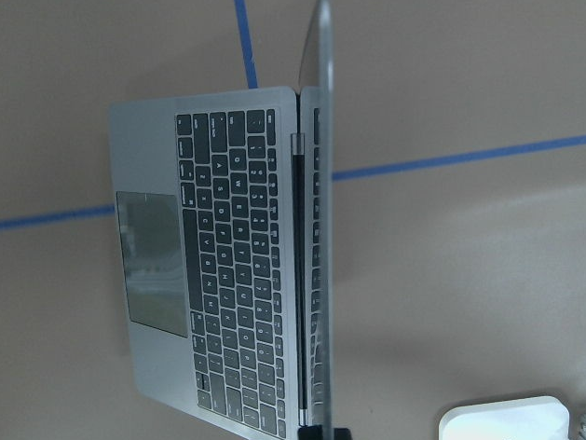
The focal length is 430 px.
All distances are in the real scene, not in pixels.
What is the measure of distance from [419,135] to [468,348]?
0.891 feet

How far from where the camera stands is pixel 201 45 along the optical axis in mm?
434

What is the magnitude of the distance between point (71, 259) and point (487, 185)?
0.467 metres

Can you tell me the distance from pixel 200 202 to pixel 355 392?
0.331 m

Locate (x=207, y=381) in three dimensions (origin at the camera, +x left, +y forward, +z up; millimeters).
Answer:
(76, 385, -144)

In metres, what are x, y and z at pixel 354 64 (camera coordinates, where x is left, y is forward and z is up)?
(-0.063, 0.445, 0.159)

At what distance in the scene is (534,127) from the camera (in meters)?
0.472

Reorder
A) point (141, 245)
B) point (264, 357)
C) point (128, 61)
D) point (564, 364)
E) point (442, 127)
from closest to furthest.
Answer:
point (264, 357)
point (141, 245)
point (128, 61)
point (442, 127)
point (564, 364)

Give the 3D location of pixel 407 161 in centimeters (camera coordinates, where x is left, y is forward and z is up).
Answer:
(-12.5, 47.2, 6.4)

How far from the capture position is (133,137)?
0.377 metres

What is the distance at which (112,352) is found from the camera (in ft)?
1.664

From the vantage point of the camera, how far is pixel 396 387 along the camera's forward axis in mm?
539

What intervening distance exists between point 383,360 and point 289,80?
345 millimetres

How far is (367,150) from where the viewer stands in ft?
1.531

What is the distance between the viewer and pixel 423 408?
1.805 feet

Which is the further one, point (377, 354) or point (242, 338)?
point (377, 354)

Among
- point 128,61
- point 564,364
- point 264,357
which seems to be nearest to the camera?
point 264,357

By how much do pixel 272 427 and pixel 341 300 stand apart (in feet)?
0.604

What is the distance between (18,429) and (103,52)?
1.473ft

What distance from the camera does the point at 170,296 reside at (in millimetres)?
390

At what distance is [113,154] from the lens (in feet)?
1.288

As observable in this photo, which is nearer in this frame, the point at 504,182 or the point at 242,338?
the point at 242,338

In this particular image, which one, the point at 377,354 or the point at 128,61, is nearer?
the point at 128,61
